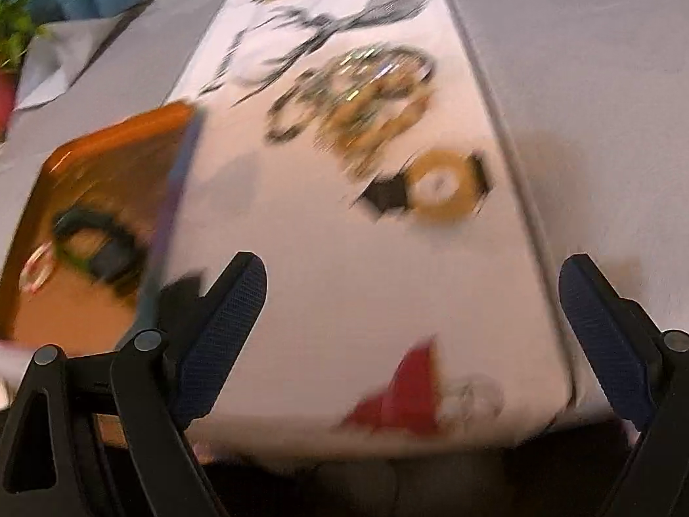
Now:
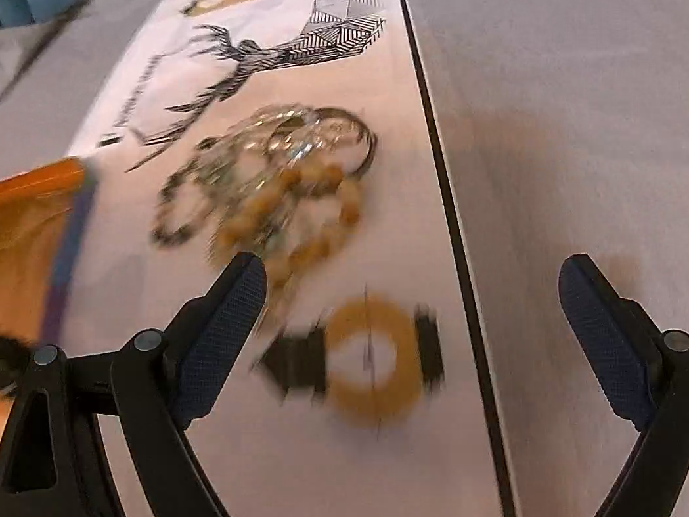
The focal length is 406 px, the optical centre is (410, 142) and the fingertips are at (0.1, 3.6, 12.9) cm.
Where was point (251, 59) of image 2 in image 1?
[328, 26]
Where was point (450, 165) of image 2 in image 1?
[489, 75]
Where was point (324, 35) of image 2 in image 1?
[385, 8]
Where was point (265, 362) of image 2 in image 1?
[365, 197]
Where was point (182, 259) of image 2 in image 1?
[293, 147]
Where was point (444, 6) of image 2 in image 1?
out of view
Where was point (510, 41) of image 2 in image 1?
[530, 4]
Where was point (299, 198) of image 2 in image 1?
[382, 99]
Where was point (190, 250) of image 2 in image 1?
[300, 140]
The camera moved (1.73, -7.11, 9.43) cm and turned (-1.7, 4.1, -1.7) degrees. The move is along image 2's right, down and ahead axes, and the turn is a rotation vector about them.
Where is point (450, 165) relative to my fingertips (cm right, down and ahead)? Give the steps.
In image 1: (489, 75)
Lens distortion: small
Without the rotation = (489, 75) rotated by (1.7, -4.1, 1.7) degrees = (462, 65)
Shift in y = 65 - 165 = -100 px
Pixels from centre = 65 - 142 = -77 px
Depth = (focal length * move down - pixels from centre * move ahead) / shift = (406 * (-7.11) - (-77) * 9.43) / (-100) = (-2886.66 - (-726.11)) / (-100) = -2160.55 / (-100) = 21.6 cm
Right of the camera = (x - centre x) * depth / focal length = (450 - 410) * 21.6 / 406 = 2.1 cm
Down from the camera = (y - centre y) * depth / focal length = (165 - 142) * 21.6 / 406 = 1.2 cm
From the fingertips = (right, down, depth) - fingertips = (2.1, 1.2, 21.6) - (0.1, 3.6, 12.9) = (2.0, -2.4, 8.7) cm
Between the fingers? no
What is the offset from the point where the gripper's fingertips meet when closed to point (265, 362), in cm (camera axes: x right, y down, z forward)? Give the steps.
In image 1: (365, 197)
Lens distortion: too large to triangulate
Depth ~ 15.0 cm
Right of the camera ~ -6.4 cm
Down from the camera ~ 9.7 cm
From the fingertips = (right, down, depth) - fingertips = (-6.4, 9.7, 15.0) - (0.1, 3.6, 12.9) = (-6.5, 6.1, 2.1) cm
Between the fingers? no
